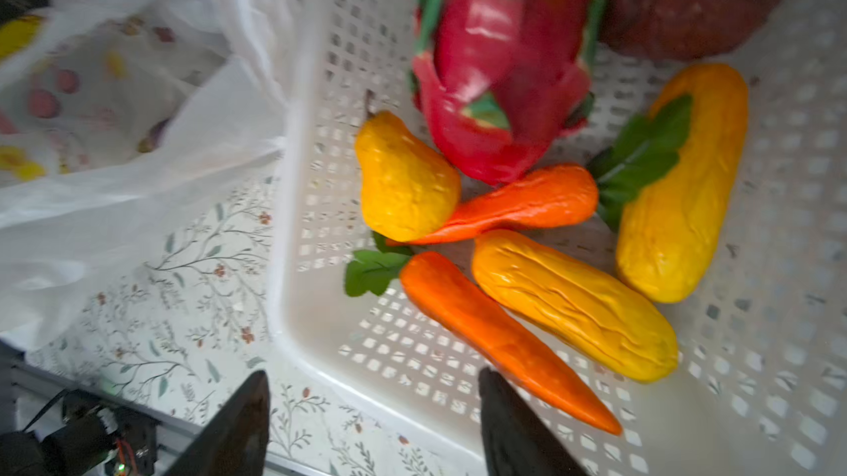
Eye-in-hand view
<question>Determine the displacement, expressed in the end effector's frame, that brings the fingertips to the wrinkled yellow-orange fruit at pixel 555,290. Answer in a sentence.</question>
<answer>The hand-frame displacement from the fingertips to the wrinkled yellow-orange fruit at pixel 555,290 is 105 mm right, 44 mm down and 88 mm forward.</answer>
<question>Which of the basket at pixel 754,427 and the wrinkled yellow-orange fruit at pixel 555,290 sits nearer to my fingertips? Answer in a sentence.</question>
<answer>Of the basket at pixel 754,427 and the wrinkled yellow-orange fruit at pixel 555,290, the fingers are closer to the wrinkled yellow-orange fruit.</answer>
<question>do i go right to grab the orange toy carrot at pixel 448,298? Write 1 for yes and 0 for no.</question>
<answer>1</answer>
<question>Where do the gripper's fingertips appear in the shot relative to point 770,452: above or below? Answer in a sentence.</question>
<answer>In the shot, the gripper's fingertips are above point 770,452.</answer>
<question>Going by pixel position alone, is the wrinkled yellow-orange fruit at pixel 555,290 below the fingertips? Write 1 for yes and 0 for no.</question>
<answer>0.</answer>
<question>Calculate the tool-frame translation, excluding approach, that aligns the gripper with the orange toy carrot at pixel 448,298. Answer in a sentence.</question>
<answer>The sideways and vertical offset from the gripper's axis to the orange toy carrot at pixel 448,298 is 49 mm right and 64 mm down.</answer>
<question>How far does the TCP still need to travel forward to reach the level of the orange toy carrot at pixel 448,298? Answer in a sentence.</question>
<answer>To be level with the orange toy carrot at pixel 448,298, the gripper must still advance 104 mm.</answer>
